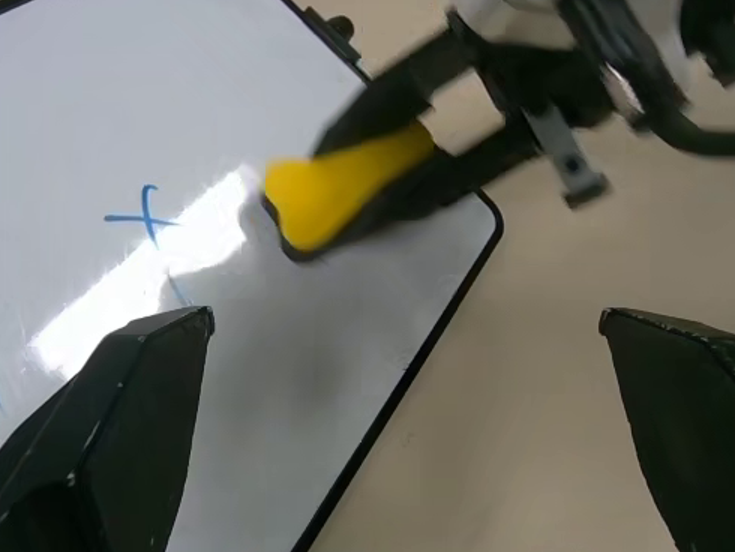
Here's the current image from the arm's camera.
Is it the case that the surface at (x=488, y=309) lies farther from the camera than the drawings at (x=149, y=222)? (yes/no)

yes

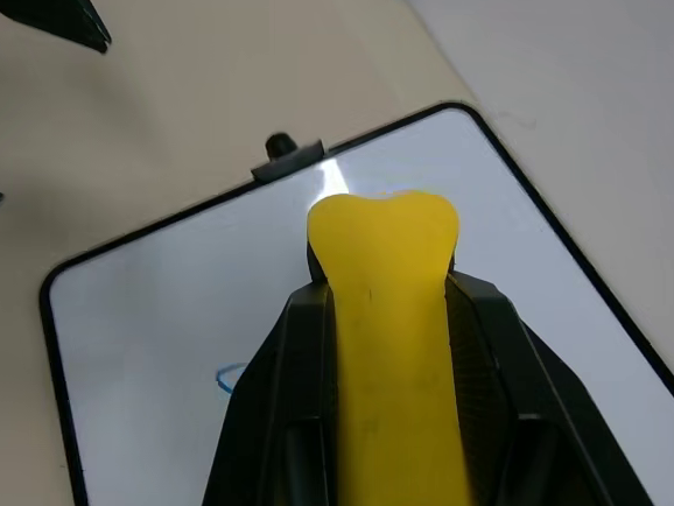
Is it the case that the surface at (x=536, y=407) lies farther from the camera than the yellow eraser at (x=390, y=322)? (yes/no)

no

